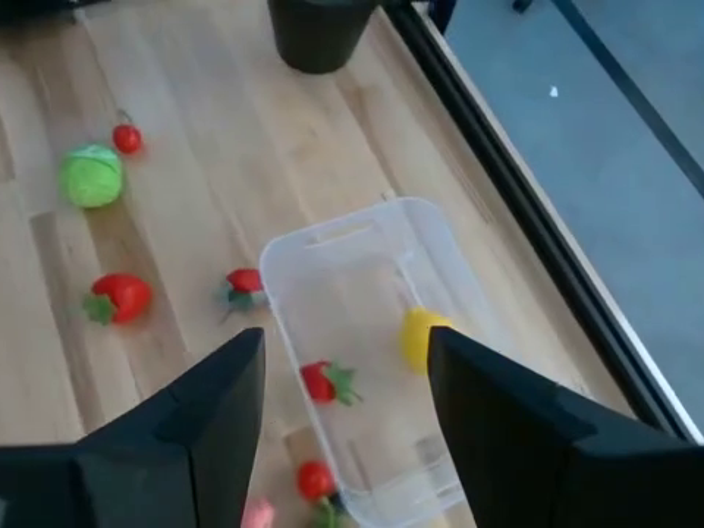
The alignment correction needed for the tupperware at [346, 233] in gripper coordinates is 0.025 metres right and 0.067 metres down.
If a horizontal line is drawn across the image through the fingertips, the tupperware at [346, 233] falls above it.
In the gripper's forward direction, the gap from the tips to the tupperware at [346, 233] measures 0.314 metres.
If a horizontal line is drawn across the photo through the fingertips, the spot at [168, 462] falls below it.
